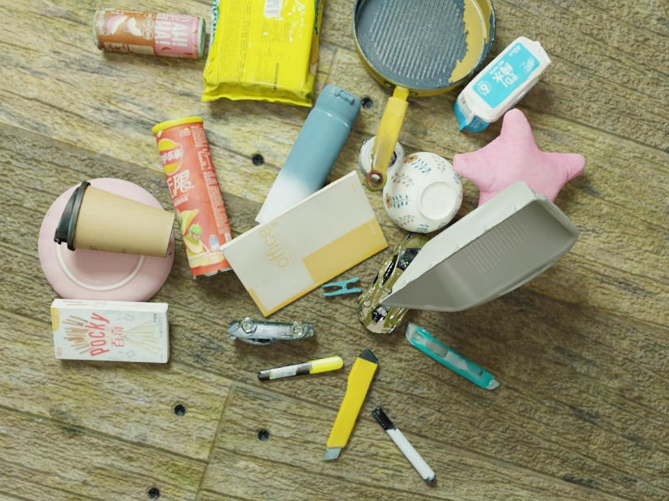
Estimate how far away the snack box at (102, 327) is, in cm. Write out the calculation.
Opposite edges: (51, 327), (169, 332)
Real size parallel to the image plane ≈ 16.3 cm
Size in the image = √((169 - 51)² + (332 - 327)²) = 118 px
Focal length ≈ 740 px
Distance from the camera = focal length × real size / size in the image = 740 × 16.3 / 118 = 102.2 cm
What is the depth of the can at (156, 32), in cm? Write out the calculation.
Opposite edges: (92, 27), (206, 38)
Real size parallel to the image plane ≈ 15.7 cm
Size in the image = √((206 - 92)² + (38 - 27)²) = 115 px
Distance from the camera = focal length × real size / size in the image = 740 × 15.7 / 115 = 101.0 cm
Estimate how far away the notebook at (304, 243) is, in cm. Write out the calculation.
Opposite edges: (240, 281), (371, 206)
Real size parallel to the image plane ≈ 20.8 cm
Size in the image = √((371 - 240)² + (281 - 206)²) = 151 px
Distance from the camera = focal length × real size / size in the image = 740 × 20.8 / 151 = 101.9 cm
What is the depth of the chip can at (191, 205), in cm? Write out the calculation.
Opposite edges: (174, 119), (215, 274)
Real size parallel to the image plane ≈ 22.1 cm
Size in the image = √((215 - 174)² + (274 - 119)²) = 160 px
Distance from the camera = focal length × real size / size in the image = 740 × 22.1 / 160 = 102.2 cm
